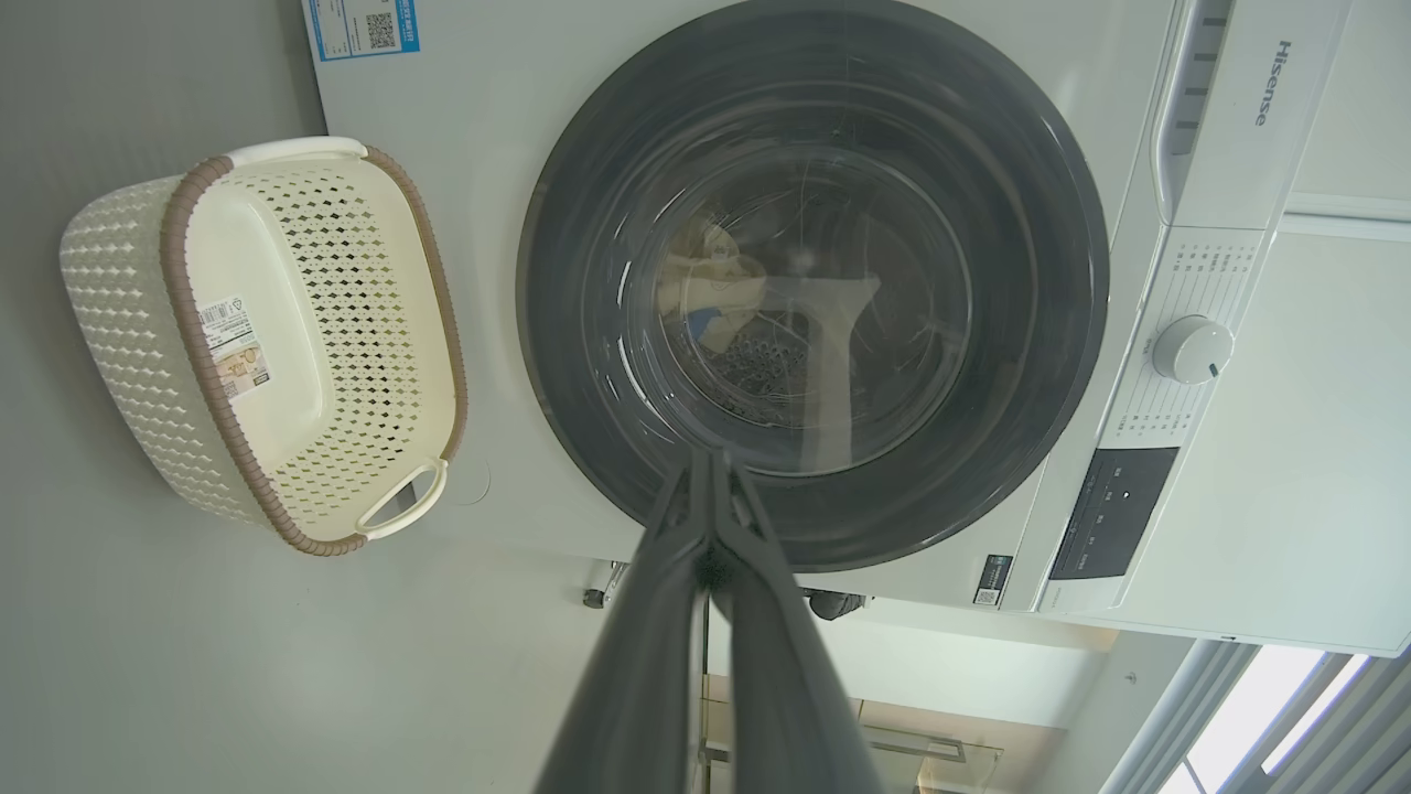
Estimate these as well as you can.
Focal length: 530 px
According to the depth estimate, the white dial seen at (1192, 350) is 0.403 metres from the camera.
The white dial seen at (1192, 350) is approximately 0.055 metres in width.
